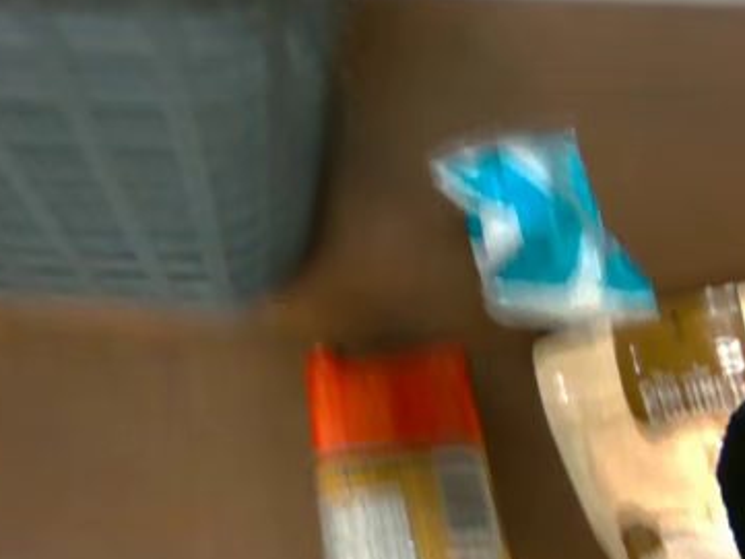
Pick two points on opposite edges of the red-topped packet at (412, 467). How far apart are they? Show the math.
Real span ≈ 8.1 cm
Edges: (318, 478), (485, 460)
Span in the image = √((485 - 318)² + (478 - 460)²) = 168 px
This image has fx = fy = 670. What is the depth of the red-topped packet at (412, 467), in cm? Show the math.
Distance from the camera = focal length · real span / span in the image = 670 · 8.1 / 168 = 32.3 cm
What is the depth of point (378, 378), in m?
0.345
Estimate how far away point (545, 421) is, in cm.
36.2
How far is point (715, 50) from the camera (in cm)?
54.7
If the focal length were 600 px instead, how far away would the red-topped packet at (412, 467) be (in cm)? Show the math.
Distance from the camera = focal length · real span / span in the image = 600 · 8.1 / 168 = 28.9 cm
